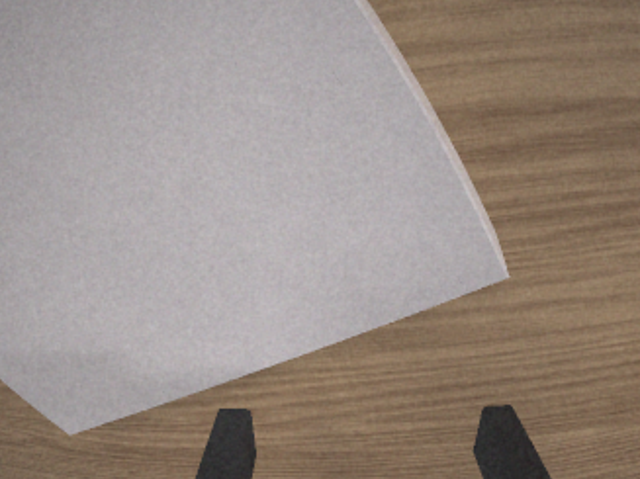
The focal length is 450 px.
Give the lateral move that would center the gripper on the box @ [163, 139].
5.2 centimetres left
